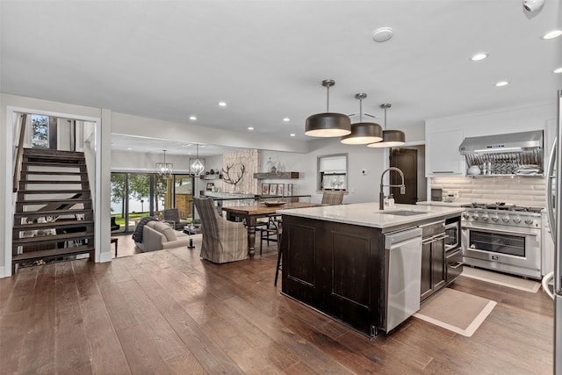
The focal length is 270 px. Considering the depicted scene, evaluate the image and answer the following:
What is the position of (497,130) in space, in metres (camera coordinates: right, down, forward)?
(3.37, -0.89, 4.22)

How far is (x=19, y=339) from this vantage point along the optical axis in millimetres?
2184

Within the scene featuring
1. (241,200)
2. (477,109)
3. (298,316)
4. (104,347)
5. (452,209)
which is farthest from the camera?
(241,200)

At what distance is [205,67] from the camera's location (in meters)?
2.78

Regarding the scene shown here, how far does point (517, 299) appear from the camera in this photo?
2.98 metres

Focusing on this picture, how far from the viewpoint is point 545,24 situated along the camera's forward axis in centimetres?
201

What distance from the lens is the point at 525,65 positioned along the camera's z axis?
2691 mm

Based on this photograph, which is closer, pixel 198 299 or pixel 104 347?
pixel 104 347

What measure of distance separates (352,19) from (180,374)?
2.71 meters

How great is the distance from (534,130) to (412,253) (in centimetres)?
320

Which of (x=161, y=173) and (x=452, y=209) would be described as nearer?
(x=452, y=209)

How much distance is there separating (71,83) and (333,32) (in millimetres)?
3139

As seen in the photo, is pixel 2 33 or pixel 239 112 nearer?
pixel 2 33

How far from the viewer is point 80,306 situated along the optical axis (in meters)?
2.77

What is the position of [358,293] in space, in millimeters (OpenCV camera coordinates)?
(661, 904, 2311)

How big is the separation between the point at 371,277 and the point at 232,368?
1237mm

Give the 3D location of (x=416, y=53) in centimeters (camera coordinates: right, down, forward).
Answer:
(122, -121, 244)

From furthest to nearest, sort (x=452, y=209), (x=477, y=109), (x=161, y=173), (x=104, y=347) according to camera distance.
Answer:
(x=161, y=173), (x=477, y=109), (x=452, y=209), (x=104, y=347)

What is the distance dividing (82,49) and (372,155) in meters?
5.47

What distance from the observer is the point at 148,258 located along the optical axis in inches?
175

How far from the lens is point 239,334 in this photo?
2262 mm

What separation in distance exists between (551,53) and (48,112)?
19.8 feet

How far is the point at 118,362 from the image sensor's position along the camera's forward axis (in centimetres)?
191
